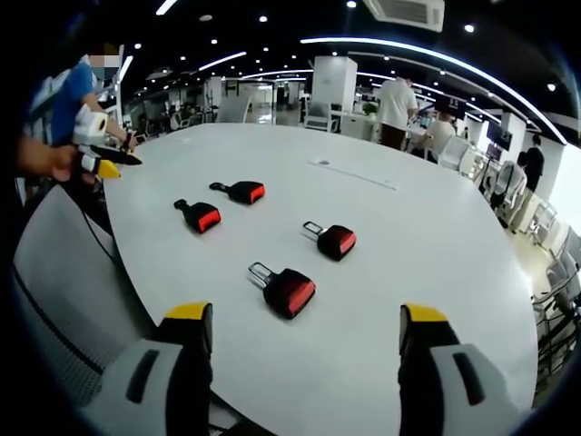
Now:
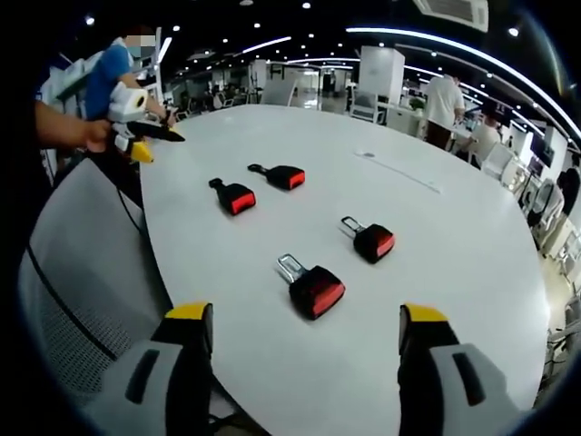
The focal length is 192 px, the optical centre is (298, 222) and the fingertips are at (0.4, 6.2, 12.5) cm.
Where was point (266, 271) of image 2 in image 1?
[239, 280]
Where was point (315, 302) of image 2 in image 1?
[290, 300]
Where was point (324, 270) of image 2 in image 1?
[293, 271]
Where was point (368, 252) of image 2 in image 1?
[331, 251]
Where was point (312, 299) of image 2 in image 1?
[286, 299]
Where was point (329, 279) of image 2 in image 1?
[299, 279]
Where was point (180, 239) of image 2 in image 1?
[152, 261]
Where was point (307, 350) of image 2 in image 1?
[289, 347]
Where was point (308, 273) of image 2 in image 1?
[278, 277]
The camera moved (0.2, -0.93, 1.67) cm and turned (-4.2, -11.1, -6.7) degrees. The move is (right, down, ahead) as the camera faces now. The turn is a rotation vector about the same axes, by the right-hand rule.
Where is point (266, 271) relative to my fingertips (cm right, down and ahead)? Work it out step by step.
In image 1: (239, 280)
Lens distortion: too large to triangulate
Estimated depth ≈ 23.5 cm
Right of the camera = (x − centre x) × depth / focal length = (266 − 298) × 23.5 / 192 = -3.9 cm
Down from the camera = (y − centre y) × depth / focal length = (271 − 222) × 23.5 / 192 = 6.0 cm
From the fingertips = (right, down, depth) − fingertips = (-3.9, 6.0, 23.5) − (0.4, 6.2, 12.5) = (-4.3, -0.2, 11.0) cm
Would closing now pinch that exact spot? no
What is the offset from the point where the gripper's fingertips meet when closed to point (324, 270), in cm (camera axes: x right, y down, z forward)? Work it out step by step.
In image 1: (293, 271)
Lens distortion: small
Without the rotation = (293, 271) rotated by (4.2, 11.1, 6.7) degrees = (325, 258)
Shift in y = 258 − 270 = -12 px
Pixels from centre = 258 − 222 = 36 px
Depth = (focal length × move down − pixels from centre × move ahead) / shift = (192 × (-0.93) − 36 × 1.67) / (-12) = (-178.56 − 60.12) / (-12) = -238.68 / (-12) = 19.9 cm
Right of the camera ≈ 2.8 cm
Down from the camera ≈ 5.1 cm
From the fingertips = (right, down, depth) − fingertips = (2.8, 5.1, 19.9) − (0.4, 6.2, 12.5) = (2.4, -1.1, 7.4) cm
Would closing now pinch that exact spot? no
